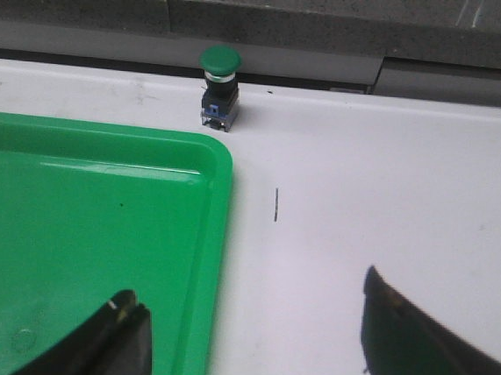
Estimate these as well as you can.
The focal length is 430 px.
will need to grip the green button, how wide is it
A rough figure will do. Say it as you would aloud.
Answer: four centimetres
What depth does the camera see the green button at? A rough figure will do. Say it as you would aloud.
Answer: forty centimetres
